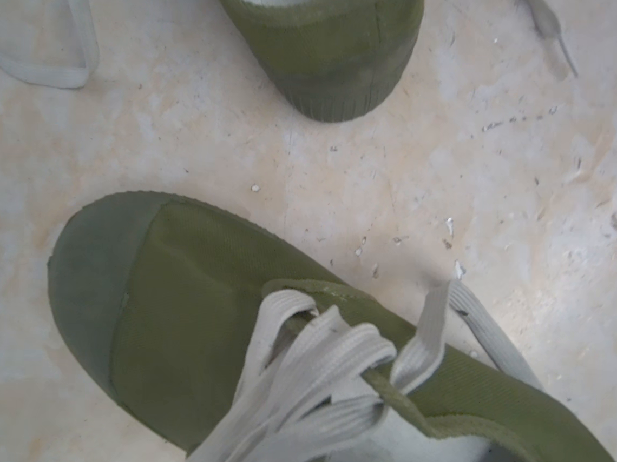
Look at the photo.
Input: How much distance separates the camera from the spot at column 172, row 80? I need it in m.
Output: 0.199
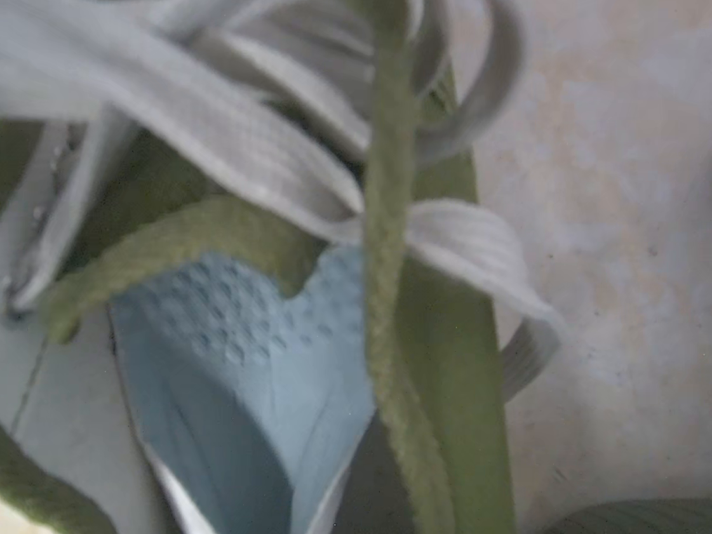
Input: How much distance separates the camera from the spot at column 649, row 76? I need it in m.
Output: 0.153
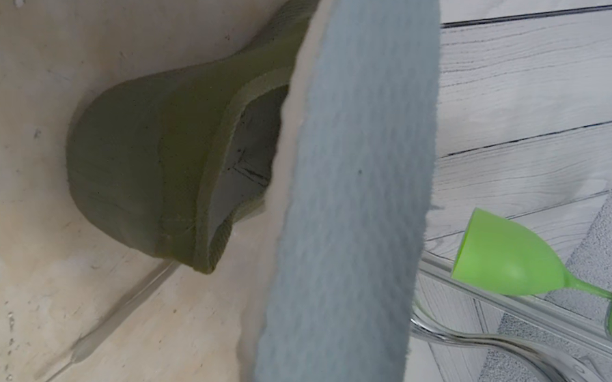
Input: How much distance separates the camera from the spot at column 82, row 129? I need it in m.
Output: 0.169
